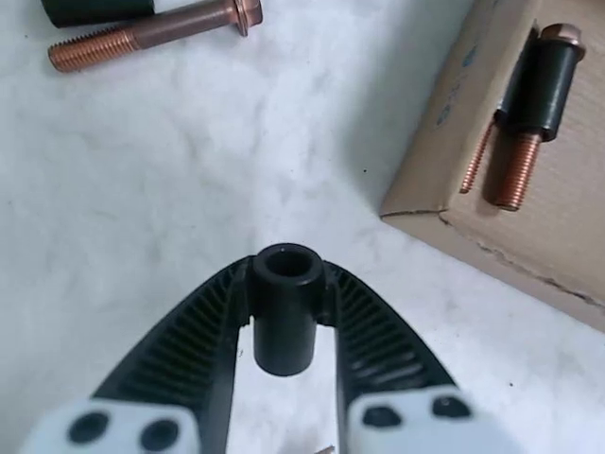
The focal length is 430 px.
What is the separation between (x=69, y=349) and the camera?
14.2cm

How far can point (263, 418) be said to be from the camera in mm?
151

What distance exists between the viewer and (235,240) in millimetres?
154

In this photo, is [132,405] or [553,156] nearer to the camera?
[132,405]

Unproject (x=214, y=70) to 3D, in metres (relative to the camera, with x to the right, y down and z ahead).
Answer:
(-0.036, -0.057, 0.156)

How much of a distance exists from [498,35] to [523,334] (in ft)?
0.363

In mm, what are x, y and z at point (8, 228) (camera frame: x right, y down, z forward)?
(-101, 0, 142)

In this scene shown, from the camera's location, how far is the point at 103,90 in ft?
0.491

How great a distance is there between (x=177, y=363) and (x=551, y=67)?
15.9 centimetres

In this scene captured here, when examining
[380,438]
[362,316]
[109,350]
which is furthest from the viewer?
[109,350]

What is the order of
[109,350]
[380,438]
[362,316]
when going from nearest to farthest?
[380,438]
[362,316]
[109,350]

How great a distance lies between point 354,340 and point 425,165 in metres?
0.066

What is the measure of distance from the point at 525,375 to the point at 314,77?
141mm

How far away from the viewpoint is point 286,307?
11.8cm

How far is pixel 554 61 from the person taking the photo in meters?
0.155

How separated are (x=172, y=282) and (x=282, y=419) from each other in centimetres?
6.2

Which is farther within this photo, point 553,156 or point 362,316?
point 553,156

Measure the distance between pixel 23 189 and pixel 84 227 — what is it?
24 millimetres

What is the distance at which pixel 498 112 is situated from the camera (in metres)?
0.156

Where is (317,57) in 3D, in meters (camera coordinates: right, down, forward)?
(0.002, -0.064, 0.162)

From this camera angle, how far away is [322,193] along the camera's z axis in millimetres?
159

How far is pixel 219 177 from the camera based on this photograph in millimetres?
154

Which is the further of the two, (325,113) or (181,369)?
(325,113)
